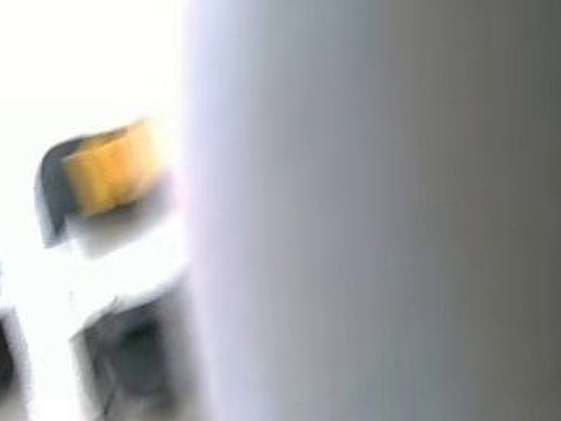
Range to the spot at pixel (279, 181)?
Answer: I'd say 4 inches.
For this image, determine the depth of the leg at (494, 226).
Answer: Approximately 3 inches.
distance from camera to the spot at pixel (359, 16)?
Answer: Roughly 4 inches from the viewpoint.
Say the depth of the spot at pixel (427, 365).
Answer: It's about 4 inches away.
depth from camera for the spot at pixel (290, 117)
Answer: 4 inches.
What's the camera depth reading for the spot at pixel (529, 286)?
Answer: It's roughly 3 inches from the lens.
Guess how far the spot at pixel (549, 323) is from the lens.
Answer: Depth: 3 inches.
